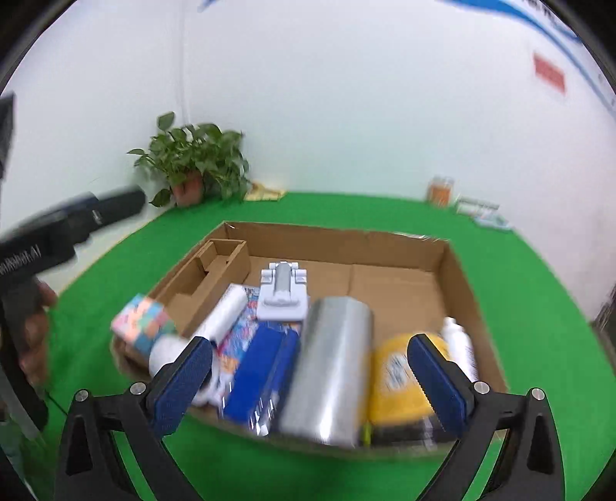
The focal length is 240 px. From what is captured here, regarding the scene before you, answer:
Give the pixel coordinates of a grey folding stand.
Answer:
[283,297]

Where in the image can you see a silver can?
(331, 370)

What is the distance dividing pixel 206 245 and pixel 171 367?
0.378 metres

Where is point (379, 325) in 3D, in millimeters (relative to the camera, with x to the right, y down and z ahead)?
(115, 104, 355)

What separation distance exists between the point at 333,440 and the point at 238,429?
0.278 feet

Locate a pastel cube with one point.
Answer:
[143, 320]

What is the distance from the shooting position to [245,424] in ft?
0.550

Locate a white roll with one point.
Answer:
(223, 316)

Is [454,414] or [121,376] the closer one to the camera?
[454,414]

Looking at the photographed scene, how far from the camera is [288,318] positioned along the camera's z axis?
297 mm

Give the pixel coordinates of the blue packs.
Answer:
[262, 370]

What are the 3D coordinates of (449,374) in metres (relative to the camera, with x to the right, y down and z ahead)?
(0.054, 0.044, 0.070)

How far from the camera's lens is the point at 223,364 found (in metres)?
0.247

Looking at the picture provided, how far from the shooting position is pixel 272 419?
6.89 inches

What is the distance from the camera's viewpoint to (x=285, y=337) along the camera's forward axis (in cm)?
25.1

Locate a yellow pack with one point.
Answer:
(397, 370)

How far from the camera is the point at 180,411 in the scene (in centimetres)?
6.7

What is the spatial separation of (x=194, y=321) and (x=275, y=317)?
110 millimetres

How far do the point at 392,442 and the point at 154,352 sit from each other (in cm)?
24.8

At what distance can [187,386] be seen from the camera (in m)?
0.076

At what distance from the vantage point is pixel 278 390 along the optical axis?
0.659ft
